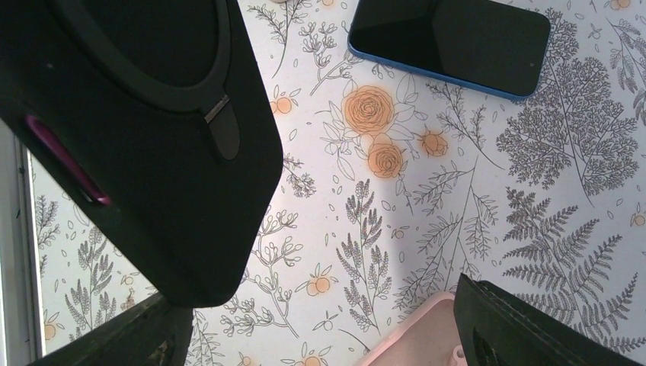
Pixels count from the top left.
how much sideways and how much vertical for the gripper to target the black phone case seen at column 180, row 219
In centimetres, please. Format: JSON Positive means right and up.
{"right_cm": -3.6, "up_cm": 3.1}
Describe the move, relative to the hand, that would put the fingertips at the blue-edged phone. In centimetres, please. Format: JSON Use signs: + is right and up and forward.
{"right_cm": 10.2, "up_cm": 6.4, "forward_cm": 20.2}
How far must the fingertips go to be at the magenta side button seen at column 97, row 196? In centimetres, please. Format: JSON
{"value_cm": 6.5}
